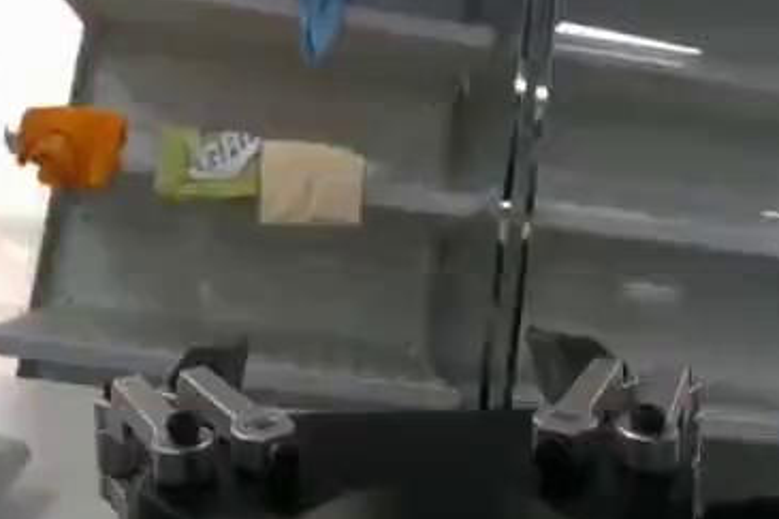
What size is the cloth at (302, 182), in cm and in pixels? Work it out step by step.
True span ≈ 18.9 cm
Edges: (261, 182), (363, 182)
Apparent span = 363 - 261 = 102 px
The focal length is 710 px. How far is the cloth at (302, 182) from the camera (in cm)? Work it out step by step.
Distance = focal length * true span / apparent span = 710 * 18.9 / 102 = 131.6 cm
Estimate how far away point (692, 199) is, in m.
1.495
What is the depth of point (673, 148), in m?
1.506
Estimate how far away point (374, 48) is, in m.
1.466
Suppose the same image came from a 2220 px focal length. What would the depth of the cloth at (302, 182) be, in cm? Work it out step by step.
Distance = focal length * true span / apparent span = 2220 * 18.9 / 102 = 411.4 cm
